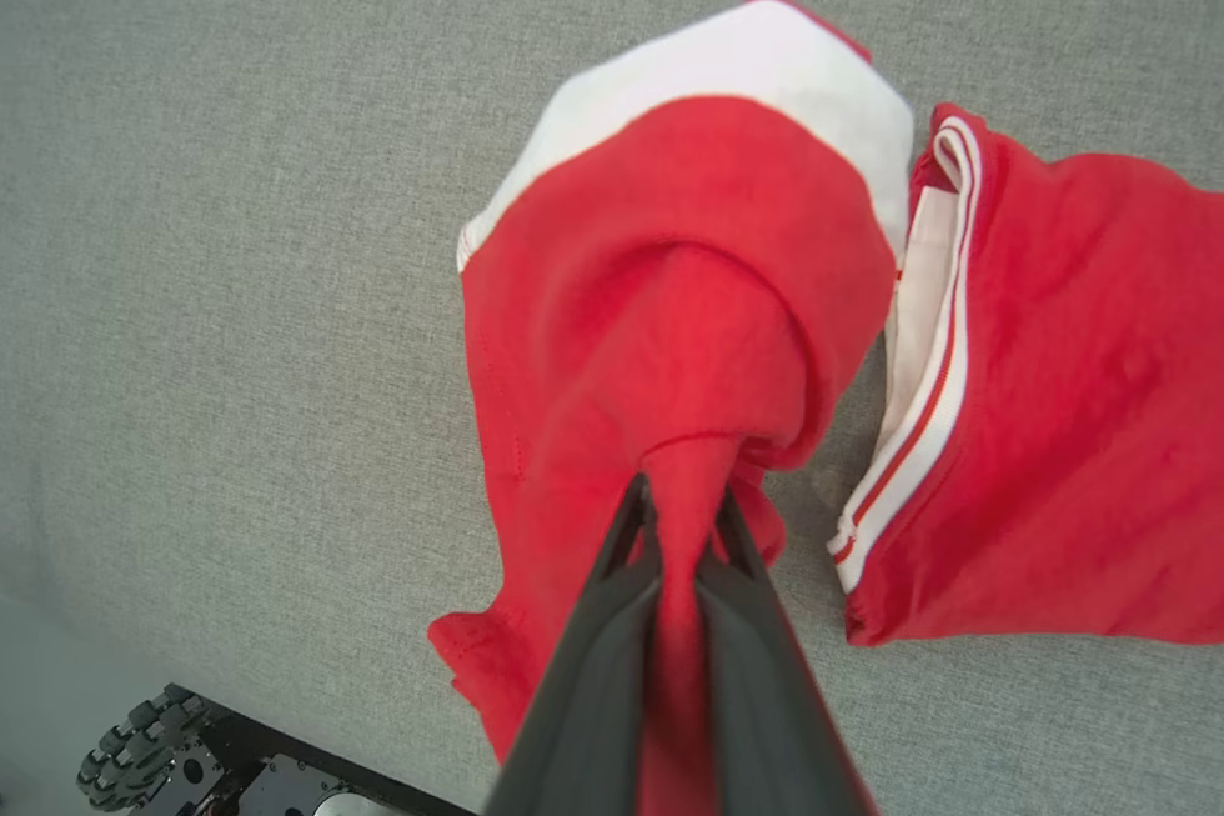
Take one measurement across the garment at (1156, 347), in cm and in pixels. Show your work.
True size ≈ 14.9 cm
Edge pixels: (1140, 634), (1166, 170)
Size in the image = √((1166 - 1140)² + (634 - 170)²) = 465 px
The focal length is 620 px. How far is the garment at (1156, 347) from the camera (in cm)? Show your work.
Distance from the camera = focal length × true size / size in the image = 620 × 14.9 / 465 = 19.9 cm
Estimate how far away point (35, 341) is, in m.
0.31
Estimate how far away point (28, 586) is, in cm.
30.8
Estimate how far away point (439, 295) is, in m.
0.24
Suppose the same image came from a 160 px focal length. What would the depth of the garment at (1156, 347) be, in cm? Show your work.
Distance from the camera = focal length × true size / size in the image = 160 × 14.9 / 465 = 5.1 cm
